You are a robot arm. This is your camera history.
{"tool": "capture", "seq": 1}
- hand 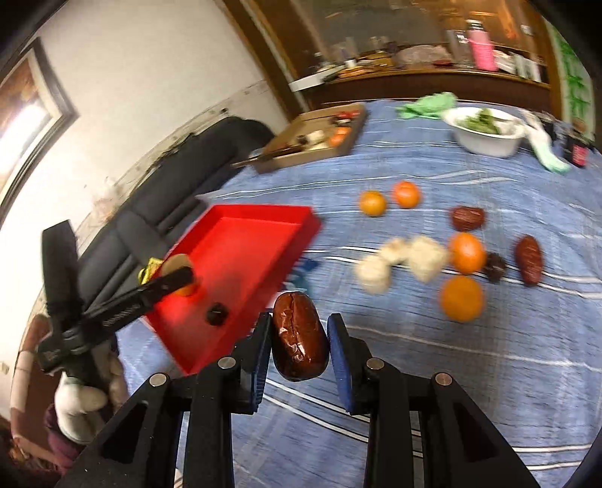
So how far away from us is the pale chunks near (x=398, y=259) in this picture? 7.5 in
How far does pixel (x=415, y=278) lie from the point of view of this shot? 7.5 in
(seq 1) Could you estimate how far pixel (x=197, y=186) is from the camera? 44.3 in
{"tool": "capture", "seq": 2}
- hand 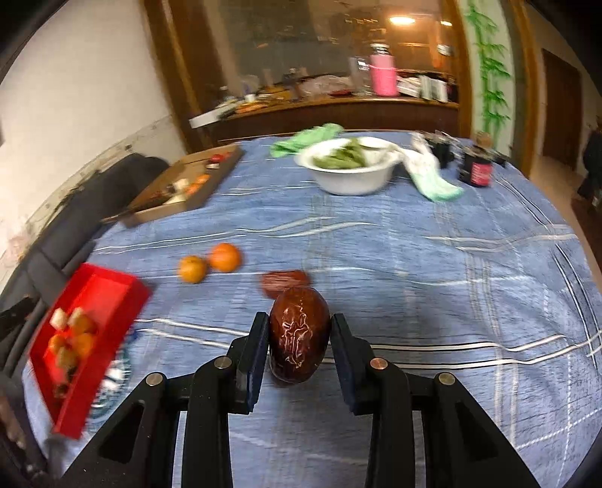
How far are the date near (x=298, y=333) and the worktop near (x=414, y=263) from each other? 5.8 in
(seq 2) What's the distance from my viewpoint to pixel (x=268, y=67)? 32.3 in
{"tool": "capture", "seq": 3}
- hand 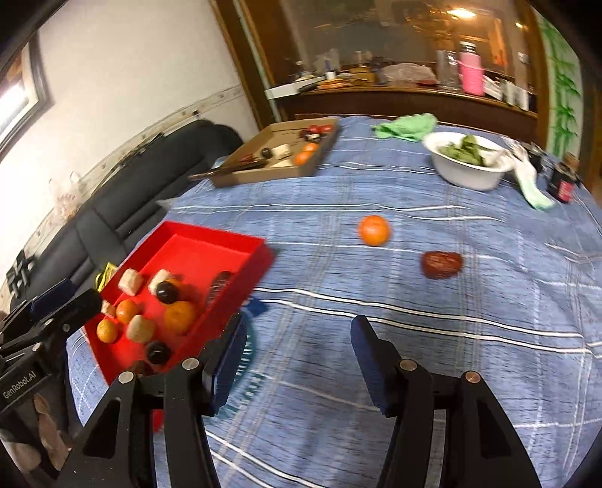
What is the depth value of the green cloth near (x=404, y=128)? 16.4 in
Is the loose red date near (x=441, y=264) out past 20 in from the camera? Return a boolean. False
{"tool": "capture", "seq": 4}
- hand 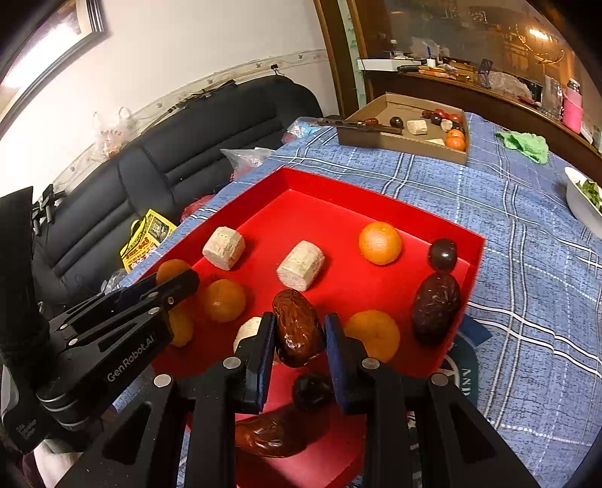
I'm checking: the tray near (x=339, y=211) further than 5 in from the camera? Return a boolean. True
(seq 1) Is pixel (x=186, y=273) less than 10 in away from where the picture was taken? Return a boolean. True
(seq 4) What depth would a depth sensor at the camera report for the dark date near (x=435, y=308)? 4.9 in
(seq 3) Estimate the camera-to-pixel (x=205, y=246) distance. 12.6 in
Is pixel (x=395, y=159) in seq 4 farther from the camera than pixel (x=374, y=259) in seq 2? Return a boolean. True
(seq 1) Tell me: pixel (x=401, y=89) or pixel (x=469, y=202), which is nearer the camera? Pixel (x=469, y=202)
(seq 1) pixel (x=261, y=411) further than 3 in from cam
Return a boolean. True
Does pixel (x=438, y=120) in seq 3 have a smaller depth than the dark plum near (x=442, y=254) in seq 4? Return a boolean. False
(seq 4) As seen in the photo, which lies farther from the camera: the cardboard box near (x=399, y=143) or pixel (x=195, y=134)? Pixel (x=195, y=134)
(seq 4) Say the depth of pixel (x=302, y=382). 4.7 in
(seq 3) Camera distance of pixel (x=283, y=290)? 9.0 in
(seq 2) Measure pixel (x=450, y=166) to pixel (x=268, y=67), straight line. 38.8 in
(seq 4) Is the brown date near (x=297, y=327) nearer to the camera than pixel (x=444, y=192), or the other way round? The brown date near (x=297, y=327)
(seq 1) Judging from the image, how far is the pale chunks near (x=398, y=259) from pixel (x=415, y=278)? 1.0 in
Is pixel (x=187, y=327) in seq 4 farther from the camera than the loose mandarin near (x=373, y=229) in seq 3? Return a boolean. False
